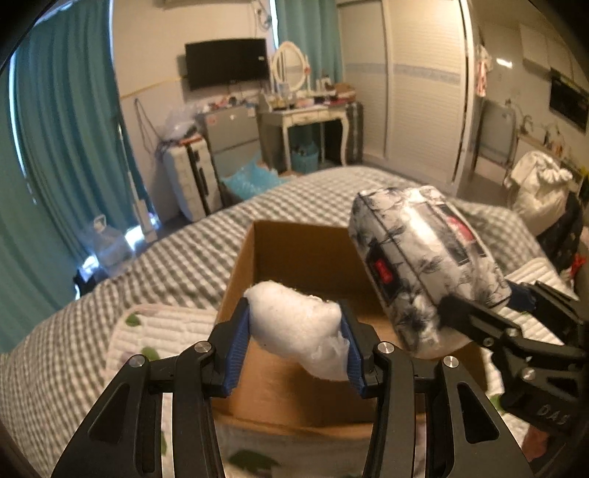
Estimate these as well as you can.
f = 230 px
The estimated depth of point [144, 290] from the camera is 280 mm.
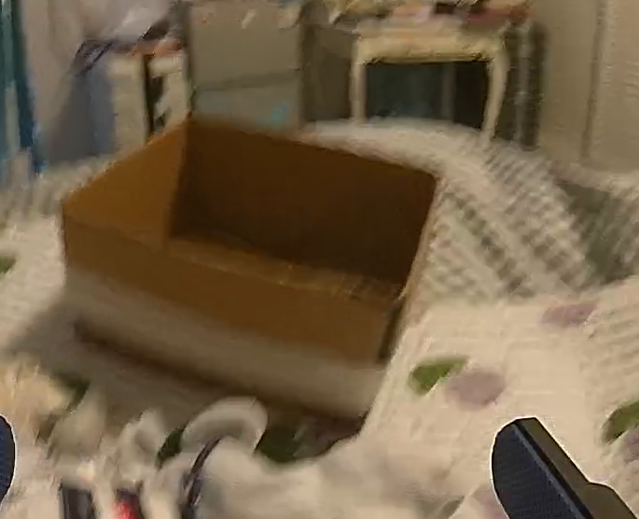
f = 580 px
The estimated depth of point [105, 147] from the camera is 1840 mm.
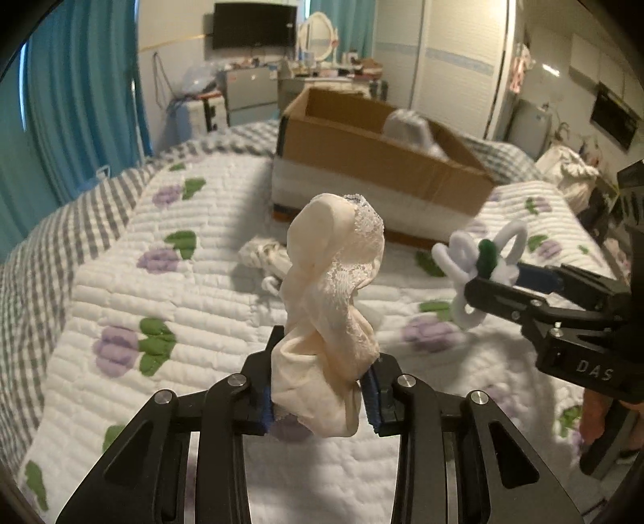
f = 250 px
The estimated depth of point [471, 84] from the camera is 1366 mm.
